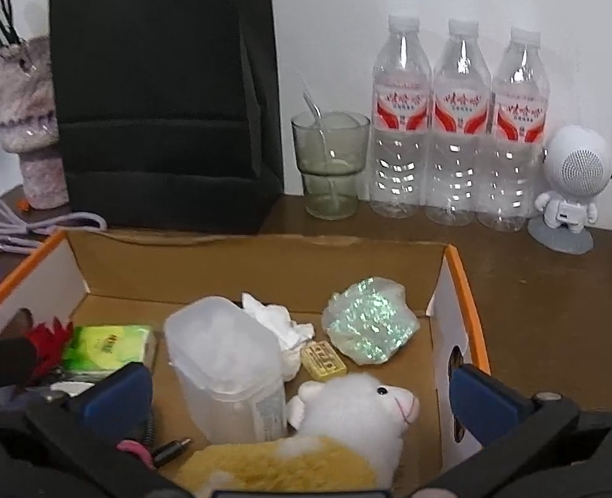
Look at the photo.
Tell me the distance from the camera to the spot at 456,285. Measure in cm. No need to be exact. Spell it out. Twenty-nine centimetres.
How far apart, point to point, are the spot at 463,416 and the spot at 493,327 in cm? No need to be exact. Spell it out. Twenty-six centimetres.
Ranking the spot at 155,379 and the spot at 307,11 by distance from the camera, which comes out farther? The spot at 307,11.
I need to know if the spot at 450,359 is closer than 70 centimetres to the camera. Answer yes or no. Yes.
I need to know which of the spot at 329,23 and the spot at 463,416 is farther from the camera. The spot at 329,23.
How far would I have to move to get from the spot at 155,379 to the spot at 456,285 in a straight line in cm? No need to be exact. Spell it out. Twenty-two centimetres.
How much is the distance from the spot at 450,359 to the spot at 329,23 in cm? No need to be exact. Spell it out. Thirty-eight centimetres.
